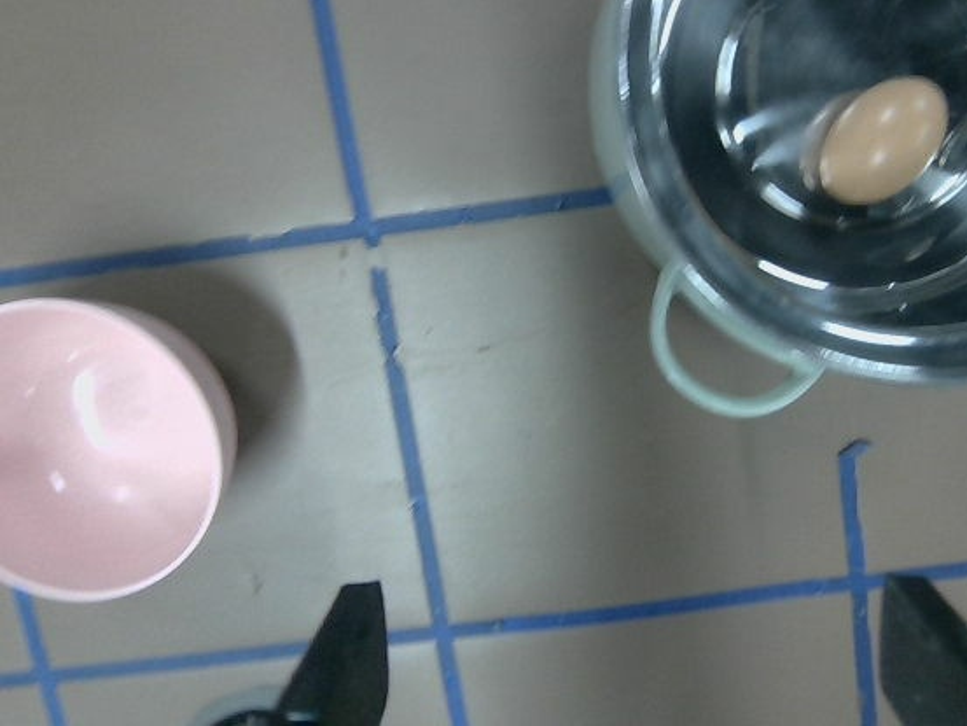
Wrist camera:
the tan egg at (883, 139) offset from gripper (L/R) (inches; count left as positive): -4.9
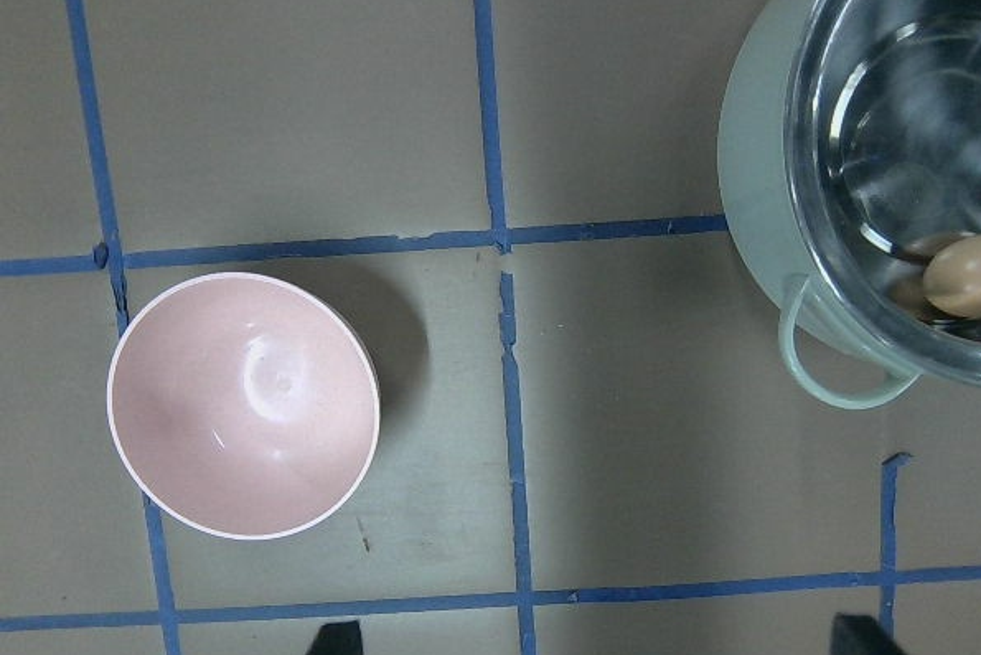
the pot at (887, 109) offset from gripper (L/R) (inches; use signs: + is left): -7.0
